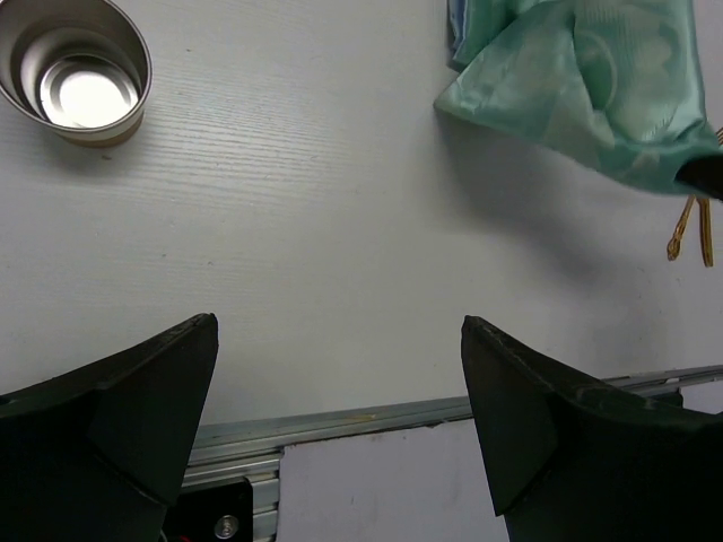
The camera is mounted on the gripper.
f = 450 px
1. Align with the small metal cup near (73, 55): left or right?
left
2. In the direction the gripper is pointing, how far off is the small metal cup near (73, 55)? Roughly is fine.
22 cm
